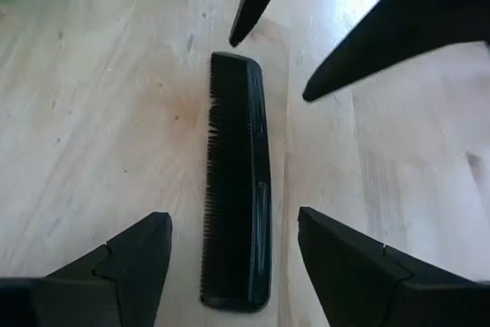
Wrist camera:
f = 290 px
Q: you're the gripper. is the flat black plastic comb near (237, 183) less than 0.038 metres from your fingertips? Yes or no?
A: yes
